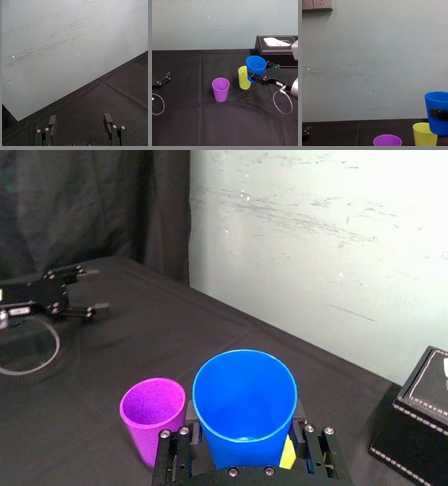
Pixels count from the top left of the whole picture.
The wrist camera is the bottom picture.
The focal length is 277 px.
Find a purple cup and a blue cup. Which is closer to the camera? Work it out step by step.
Purple cup: at (152, 416), depth ≈ 32.4 cm
Blue cup: at (244, 406), depth ≈ 19.8 cm
Compare the depths: 19.8 < 32.4
Answer: blue cup
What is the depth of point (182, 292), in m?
0.667
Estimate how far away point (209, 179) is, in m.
0.875
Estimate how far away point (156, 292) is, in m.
0.664
